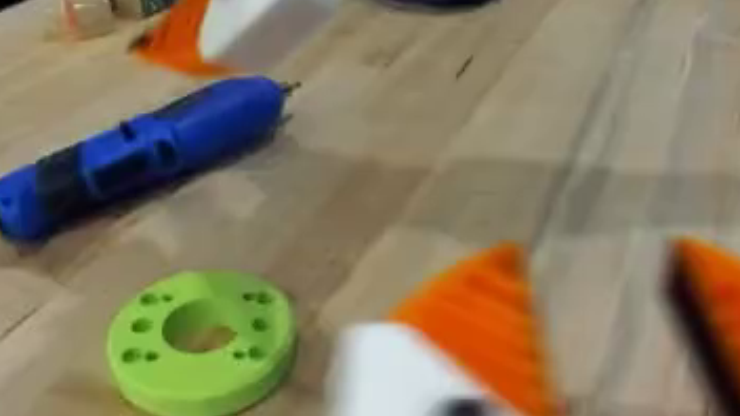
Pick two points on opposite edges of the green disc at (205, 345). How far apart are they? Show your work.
True size ≈ 8.5 cm
Opposite edges: (108, 345), (293, 345)
Size in the image = 293 - 108 = 185 px
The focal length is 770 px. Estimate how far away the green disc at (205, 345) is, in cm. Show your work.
Depth = focal length × true size / size in the image = 770 × 8.5 / 185 = 35.4 cm
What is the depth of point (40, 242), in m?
0.44
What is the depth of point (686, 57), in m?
0.70
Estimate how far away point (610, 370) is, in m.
0.39
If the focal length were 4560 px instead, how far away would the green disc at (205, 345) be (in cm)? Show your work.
Depth = focal length × true size / size in the image = 4560 × 8.5 / 185 = 209.5 cm
